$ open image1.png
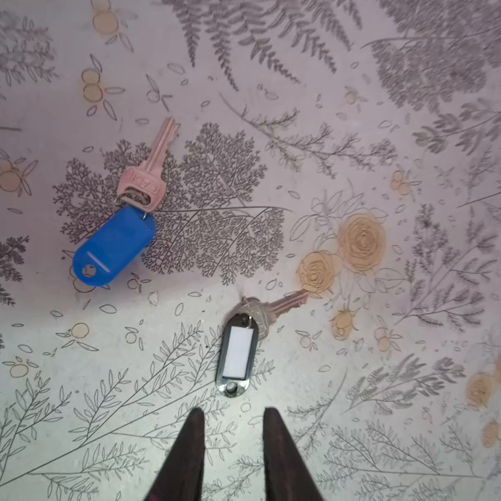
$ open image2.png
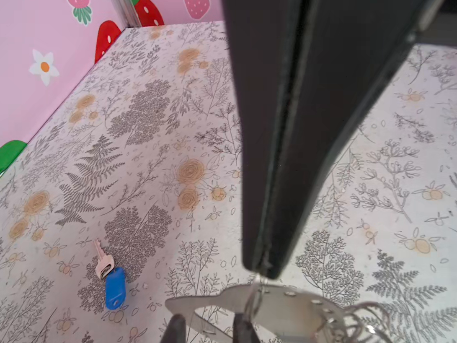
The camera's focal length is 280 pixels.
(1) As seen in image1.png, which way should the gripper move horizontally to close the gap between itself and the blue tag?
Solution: left
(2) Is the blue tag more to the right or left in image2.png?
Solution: left
